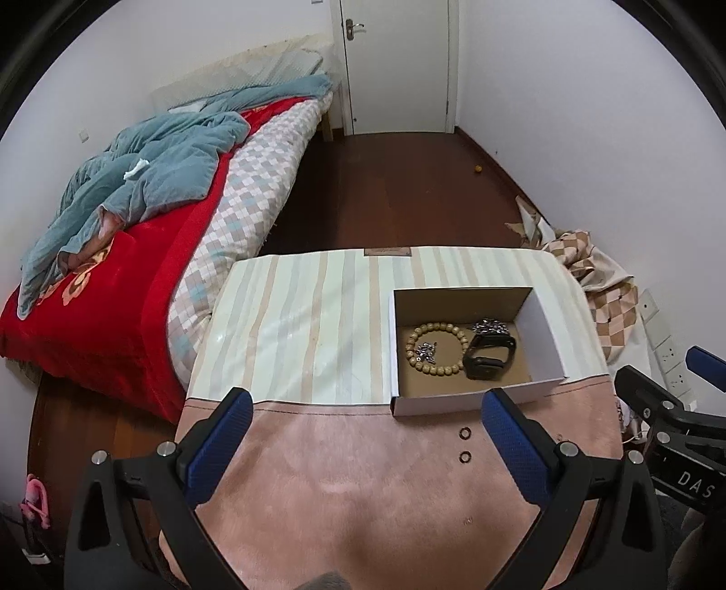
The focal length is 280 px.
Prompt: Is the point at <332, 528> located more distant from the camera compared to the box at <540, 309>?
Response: no

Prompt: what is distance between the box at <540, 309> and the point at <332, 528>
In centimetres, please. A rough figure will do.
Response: 32 cm

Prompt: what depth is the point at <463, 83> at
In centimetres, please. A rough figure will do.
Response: 150 cm, roughly.

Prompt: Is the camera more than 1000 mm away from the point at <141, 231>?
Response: no

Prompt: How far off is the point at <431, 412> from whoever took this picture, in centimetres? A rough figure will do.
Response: 27 cm or so.

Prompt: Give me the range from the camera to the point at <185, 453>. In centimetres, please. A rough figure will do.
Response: It's about 6 cm away.

